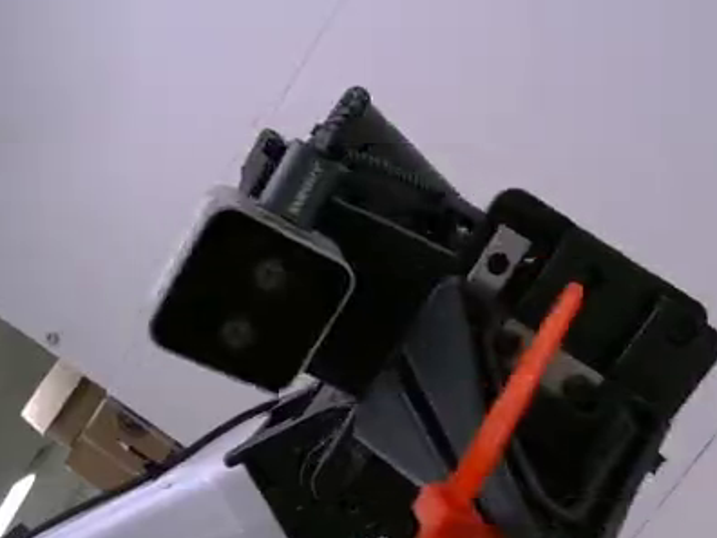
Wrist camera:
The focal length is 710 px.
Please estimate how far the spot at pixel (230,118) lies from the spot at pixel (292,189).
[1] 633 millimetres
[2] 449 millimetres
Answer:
1
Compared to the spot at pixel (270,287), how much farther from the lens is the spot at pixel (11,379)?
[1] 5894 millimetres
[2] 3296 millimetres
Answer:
2
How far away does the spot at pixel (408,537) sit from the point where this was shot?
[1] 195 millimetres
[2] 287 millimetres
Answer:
1
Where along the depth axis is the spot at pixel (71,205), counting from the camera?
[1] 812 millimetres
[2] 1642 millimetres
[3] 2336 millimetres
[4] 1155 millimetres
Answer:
1
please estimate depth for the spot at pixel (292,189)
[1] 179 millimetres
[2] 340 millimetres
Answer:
1
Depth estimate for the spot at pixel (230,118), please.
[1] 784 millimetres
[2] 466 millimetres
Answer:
1
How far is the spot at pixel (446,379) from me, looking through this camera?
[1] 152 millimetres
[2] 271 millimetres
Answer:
1
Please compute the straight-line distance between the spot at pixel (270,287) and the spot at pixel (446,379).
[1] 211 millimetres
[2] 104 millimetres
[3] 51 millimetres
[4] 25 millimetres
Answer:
3
